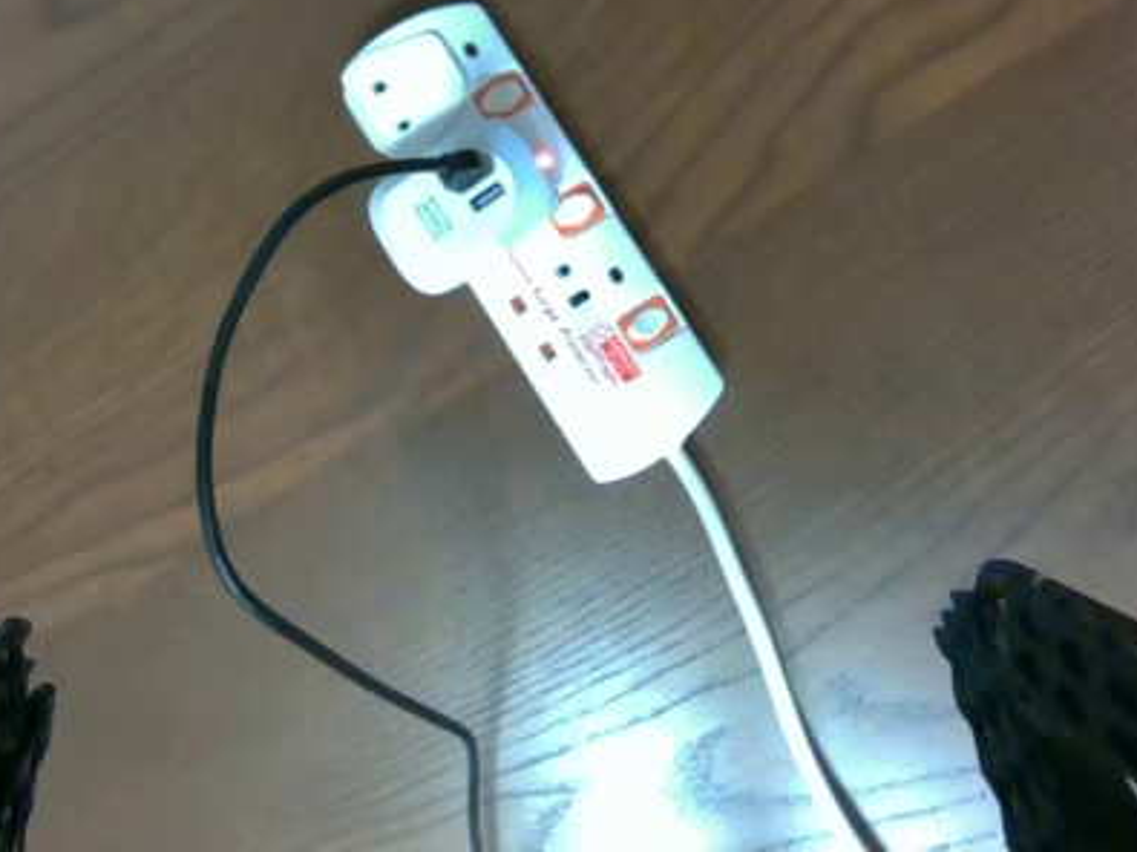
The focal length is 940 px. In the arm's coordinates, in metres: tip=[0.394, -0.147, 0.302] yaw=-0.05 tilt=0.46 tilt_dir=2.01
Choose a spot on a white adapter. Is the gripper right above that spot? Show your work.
White adapter: at (519, 234)
Where the gripper would land: (625, 402)
Gap right in the picture: about -0.038 m
Gap up in the picture: about 0.065 m
Picture right, in the arm's axes = (cos(yaw), sin(yaw)) = (cos(-0.05), sin(-0.05)) = (0.999, -0.050)
Picture up, in the arm's axes = (-sin(yaw), cos(yaw)) = (0.050, 0.999)
Move = gap right * picture right + gap up * picture up = -0.038 * (0.999, -0.050) + 0.065 * (0.050, 0.999) = (-0.035, 0.067) m
Goal = tip + move = (0.394, -0.147) + (-0.035, 0.067) = (0.359, -0.080) m
Distance to move = sqrt((-0.035)^2 + 0.067^2) = 0.076 m
Lined up (within 0.02 m)? 0.076 >= 0.02, so no
